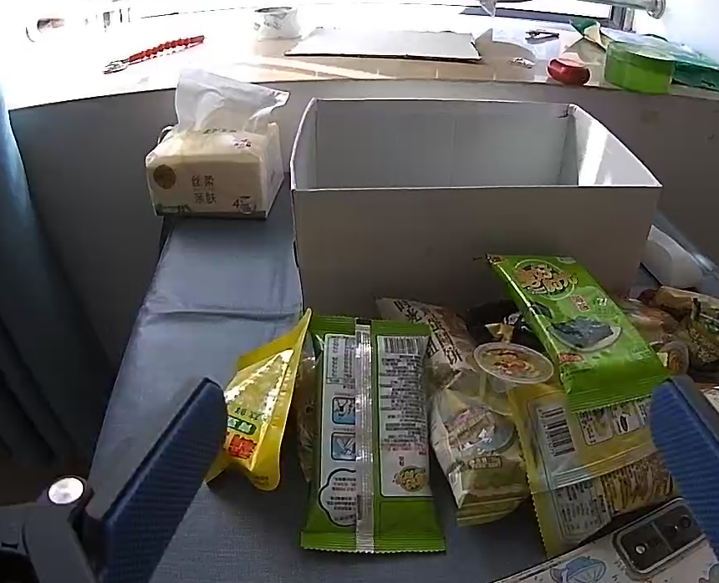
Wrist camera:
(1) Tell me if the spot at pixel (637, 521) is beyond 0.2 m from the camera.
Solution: yes
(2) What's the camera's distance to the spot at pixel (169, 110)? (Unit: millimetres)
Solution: 566 mm
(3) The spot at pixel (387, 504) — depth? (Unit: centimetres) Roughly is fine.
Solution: 27 cm
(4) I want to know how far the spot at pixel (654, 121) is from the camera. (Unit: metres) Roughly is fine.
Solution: 0.60 m
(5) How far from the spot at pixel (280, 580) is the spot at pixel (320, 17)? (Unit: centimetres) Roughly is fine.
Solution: 93 cm
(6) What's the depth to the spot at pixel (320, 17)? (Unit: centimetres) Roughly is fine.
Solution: 88 cm
